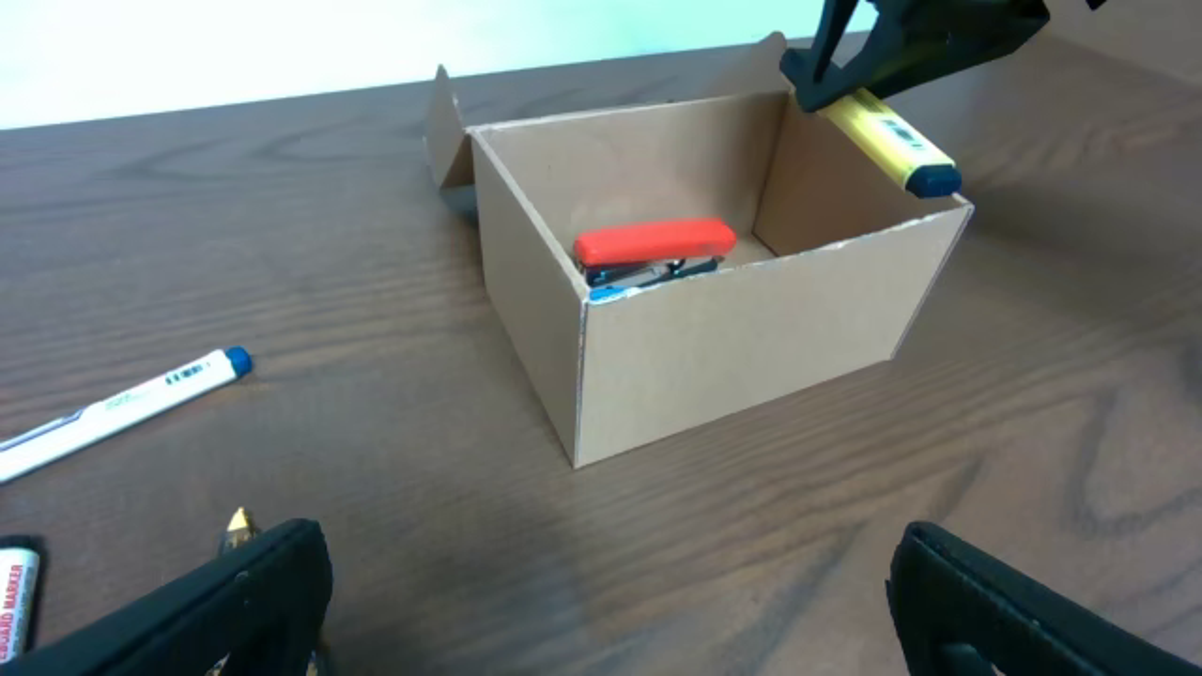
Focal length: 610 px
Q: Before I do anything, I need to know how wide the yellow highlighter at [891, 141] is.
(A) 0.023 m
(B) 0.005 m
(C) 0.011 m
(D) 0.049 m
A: A
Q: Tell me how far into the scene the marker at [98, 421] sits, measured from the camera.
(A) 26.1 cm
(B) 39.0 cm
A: A
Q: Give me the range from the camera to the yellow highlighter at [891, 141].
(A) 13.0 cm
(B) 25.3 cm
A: B
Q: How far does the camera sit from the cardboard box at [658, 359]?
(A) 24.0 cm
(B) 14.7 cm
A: A
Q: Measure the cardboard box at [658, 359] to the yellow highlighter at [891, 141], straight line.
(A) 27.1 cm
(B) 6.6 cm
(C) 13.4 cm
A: C
